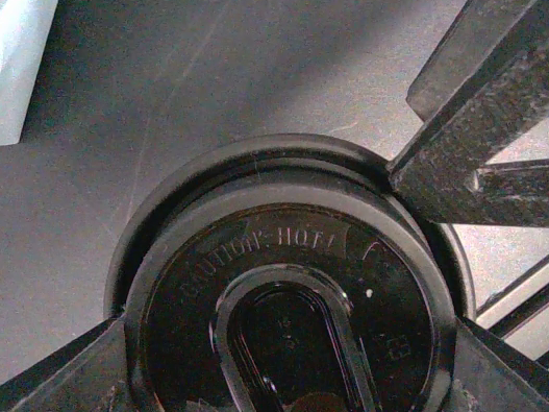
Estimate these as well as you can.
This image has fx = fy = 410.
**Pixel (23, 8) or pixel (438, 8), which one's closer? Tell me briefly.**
Pixel (23, 8), I think.

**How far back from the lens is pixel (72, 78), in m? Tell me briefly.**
It's roughly 0.199 metres from the lens.

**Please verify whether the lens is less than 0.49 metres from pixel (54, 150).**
yes

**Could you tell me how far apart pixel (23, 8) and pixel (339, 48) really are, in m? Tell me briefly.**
They're about 0.130 metres apart.

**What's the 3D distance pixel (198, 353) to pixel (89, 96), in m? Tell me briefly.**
0.159 metres

